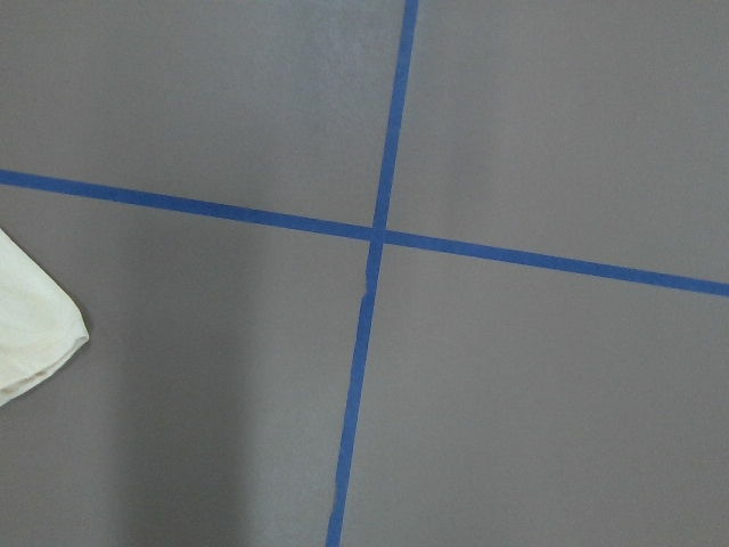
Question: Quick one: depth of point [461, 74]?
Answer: About 0.391 meters

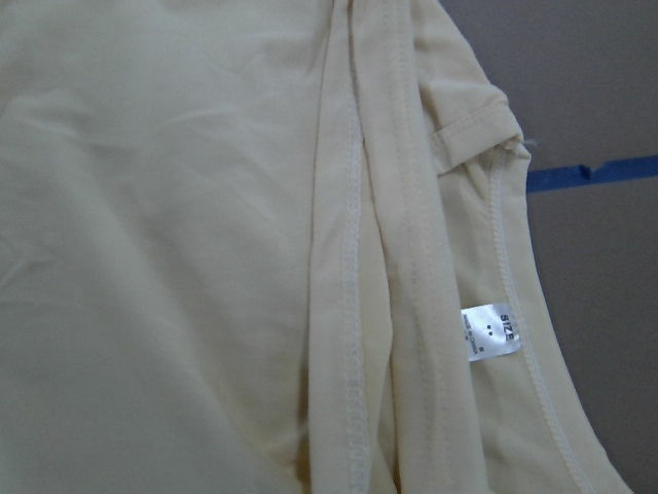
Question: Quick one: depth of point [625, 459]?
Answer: About 0.187 meters

